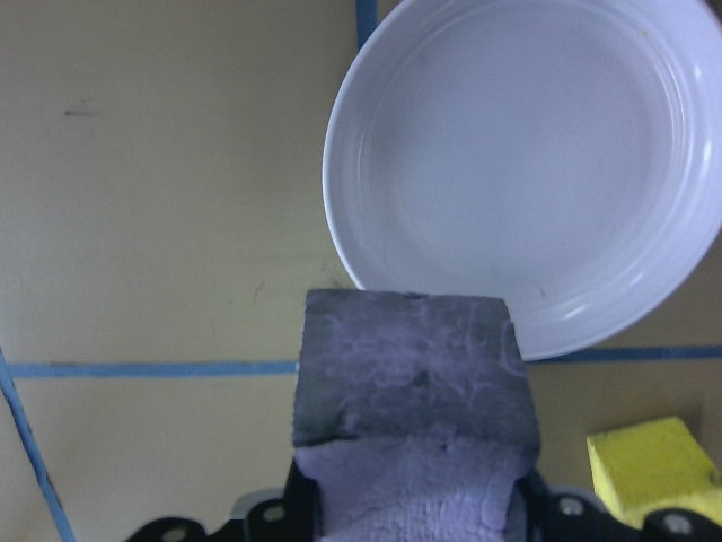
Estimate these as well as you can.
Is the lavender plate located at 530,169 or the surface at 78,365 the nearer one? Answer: lavender plate located at 530,169
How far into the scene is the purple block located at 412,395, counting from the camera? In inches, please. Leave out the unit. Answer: 4.6
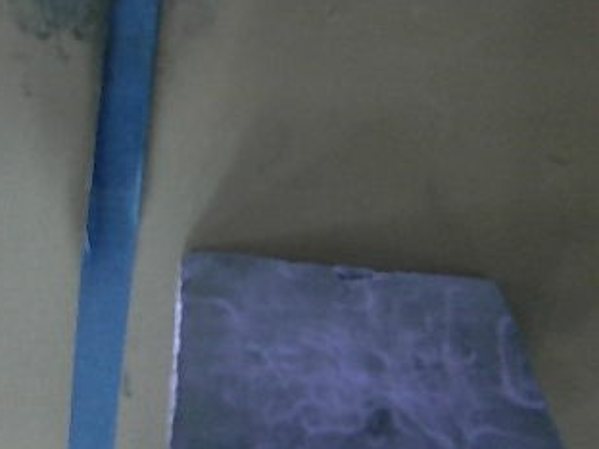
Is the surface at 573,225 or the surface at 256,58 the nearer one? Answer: surface at 256,58
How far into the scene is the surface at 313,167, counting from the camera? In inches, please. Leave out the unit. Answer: 6.4
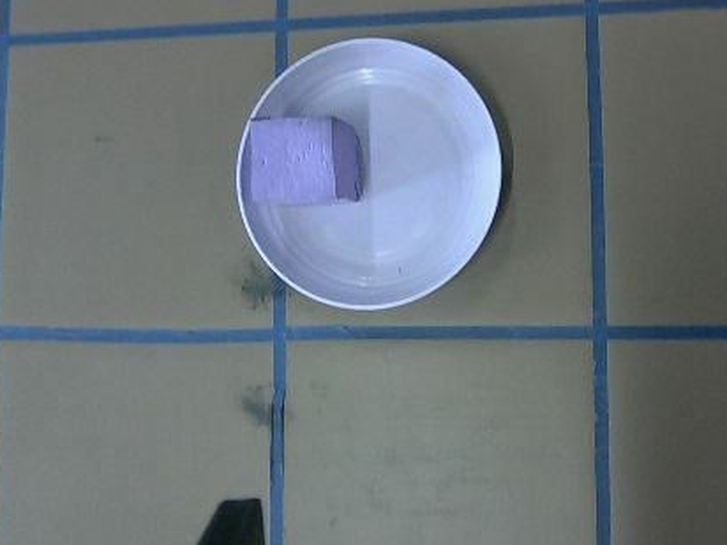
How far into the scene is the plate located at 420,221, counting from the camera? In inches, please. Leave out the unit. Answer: 23.9
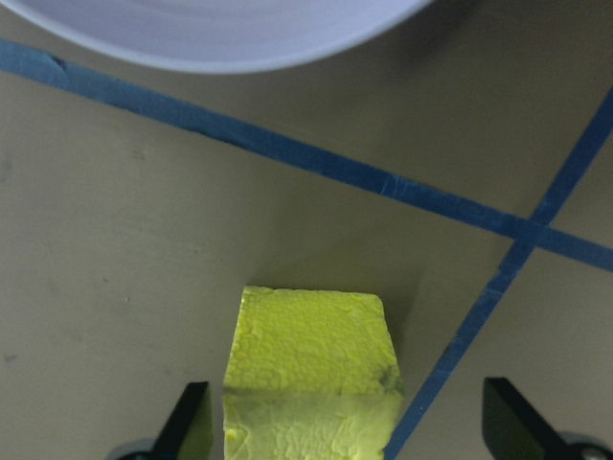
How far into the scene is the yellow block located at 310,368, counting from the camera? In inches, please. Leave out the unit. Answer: 5.9
